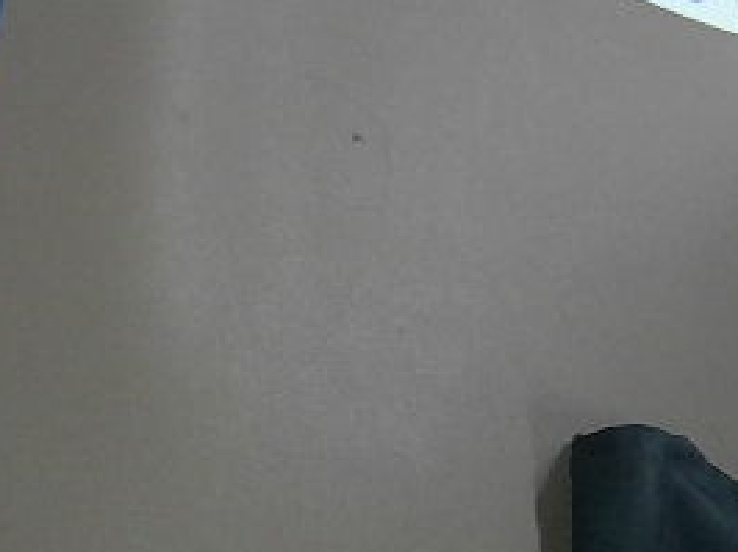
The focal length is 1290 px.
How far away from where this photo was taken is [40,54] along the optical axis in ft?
1.259

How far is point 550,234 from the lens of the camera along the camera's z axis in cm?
43.9

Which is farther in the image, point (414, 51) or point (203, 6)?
point (414, 51)

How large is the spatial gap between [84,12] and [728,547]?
9.94 inches

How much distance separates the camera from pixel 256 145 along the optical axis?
0.402 m

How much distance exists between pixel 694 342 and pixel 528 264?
0.068 metres

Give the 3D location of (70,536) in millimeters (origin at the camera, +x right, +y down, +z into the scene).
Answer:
(-73, 64, 312)

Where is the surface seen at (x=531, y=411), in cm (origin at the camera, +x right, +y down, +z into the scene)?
(5.0, 4.2, 39.7)

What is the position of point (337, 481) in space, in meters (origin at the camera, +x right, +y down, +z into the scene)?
(-0.009, 0.057, 0.353)

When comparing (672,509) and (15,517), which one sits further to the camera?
(672,509)

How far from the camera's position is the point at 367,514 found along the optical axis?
13.87 inches

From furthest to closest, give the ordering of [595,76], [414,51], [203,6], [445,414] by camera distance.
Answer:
1. [595,76]
2. [414,51]
3. [203,6]
4. [445,414]

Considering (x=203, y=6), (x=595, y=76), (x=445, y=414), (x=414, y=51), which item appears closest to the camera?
(x=445, y=414)

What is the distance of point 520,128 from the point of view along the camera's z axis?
45.9cm

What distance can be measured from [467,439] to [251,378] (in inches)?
2.71

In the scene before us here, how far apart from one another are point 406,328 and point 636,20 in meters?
0.197

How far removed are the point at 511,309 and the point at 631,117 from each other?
0.377 feet

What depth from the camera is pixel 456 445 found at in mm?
378

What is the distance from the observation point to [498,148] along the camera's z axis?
449 millimetres

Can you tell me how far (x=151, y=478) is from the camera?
32.9 cm

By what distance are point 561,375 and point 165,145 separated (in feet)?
0.467

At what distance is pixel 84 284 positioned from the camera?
35.1 centimetres

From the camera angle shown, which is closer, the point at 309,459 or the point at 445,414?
the point at 309,459
